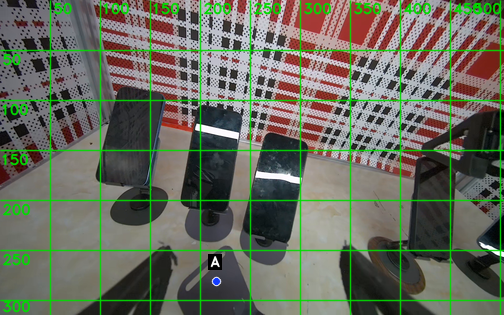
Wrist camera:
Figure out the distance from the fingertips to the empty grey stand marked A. Around 9.7 cm
